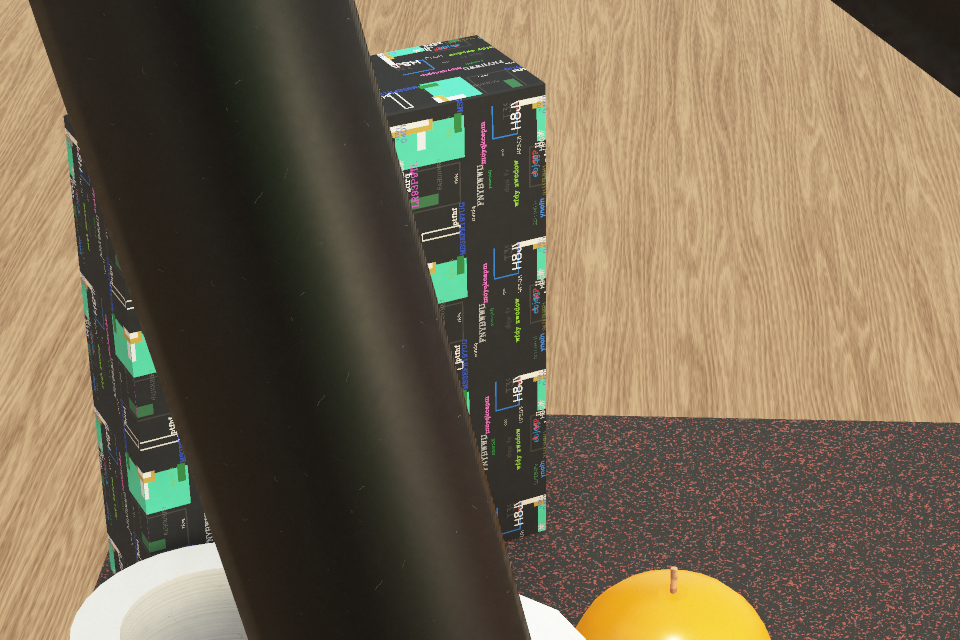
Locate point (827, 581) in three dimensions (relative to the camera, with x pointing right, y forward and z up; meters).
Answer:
(0.144, 0.972, -0.109)

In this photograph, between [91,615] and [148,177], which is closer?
[148,177]

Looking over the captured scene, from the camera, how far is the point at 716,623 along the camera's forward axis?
83.3 centimetres

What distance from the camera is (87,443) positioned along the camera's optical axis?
2279 mm

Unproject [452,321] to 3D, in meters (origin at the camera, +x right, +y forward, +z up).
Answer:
(-0.011, 0.940, -0.001)

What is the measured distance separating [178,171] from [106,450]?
0.431m

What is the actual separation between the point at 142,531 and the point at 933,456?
365 mm

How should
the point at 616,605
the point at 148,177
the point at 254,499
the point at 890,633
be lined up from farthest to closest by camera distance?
the point at 890,633 → the point at 616,605 → the point at 254,499 → the point at 148,177

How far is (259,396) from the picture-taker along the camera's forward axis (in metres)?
0.559

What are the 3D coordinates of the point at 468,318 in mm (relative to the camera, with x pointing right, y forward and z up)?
(-5, 943, 1)

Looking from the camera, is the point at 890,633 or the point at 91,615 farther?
the point at 890,633

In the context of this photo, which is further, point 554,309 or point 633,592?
point 554,309

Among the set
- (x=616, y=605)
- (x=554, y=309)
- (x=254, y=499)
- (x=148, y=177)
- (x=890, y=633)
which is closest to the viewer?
(x=148, y=177)

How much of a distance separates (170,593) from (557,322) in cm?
160.6

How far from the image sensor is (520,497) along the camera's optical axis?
99.4 centimetres

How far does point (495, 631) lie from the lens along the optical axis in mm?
609

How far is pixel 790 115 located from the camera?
297.6 centimetres

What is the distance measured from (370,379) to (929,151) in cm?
238.9

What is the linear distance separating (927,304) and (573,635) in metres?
1.885

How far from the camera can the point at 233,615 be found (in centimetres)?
91.2

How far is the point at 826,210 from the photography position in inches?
107.27

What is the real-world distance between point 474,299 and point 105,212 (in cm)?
38.9

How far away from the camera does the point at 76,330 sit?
248.7cm
